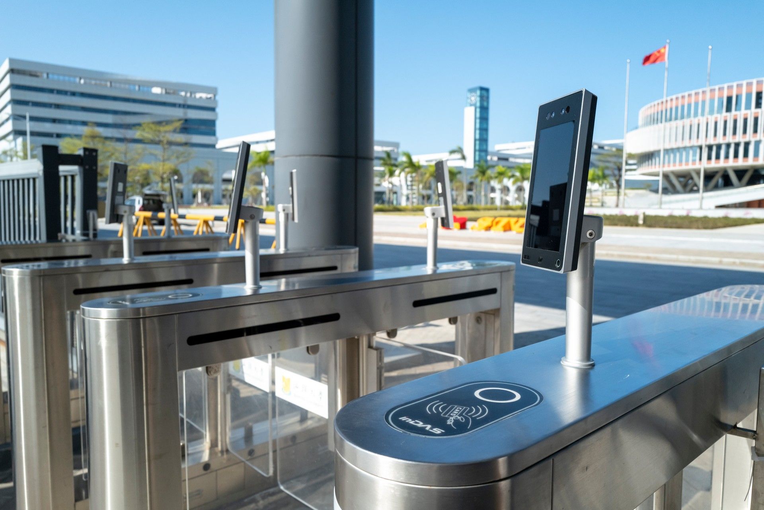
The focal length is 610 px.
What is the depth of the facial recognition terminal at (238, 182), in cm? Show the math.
Endpoints: (245, 141), (230, 233)
Physical span ≈ 32.8 cm
Span in the image = √((245 − 230)² + (233 − 141)²) = 93 px
Distance = focal length × physical span / span in the image = 610 × 32.8 / 93 = 215.1 cm
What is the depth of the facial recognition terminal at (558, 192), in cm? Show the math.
Endpoints: (571, 93), (550, 270)
Physical span ≈ 30.9 cm
Span in the image = √((571 − 550)² + (270 − 93)²) = 178 px
Distance = focal length × physical span / span in the image = 610 × 30.9 / 178 = 105.9 cm
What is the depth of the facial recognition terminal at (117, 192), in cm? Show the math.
Endpoints: (119, 162), (113, 223)
Physical span ≈ 35.3 cm
Span in the image = √((119 − 113)² + (223 − 162)²) = 61 px
Distance = focal length × physical span / span in the image = 610 × 35.3 / 61 = 353.0 cm
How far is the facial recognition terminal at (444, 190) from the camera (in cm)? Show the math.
Endpoints: (440, 160), (448, 228)
Physical span ≈ 28.6 cm
Span in the image = √((448 − 440)² + (228 − 160)²) = 68 px
Distance = focal length × physical span / span in the image = 610 × 28.6 / 68 = 256.6 cm
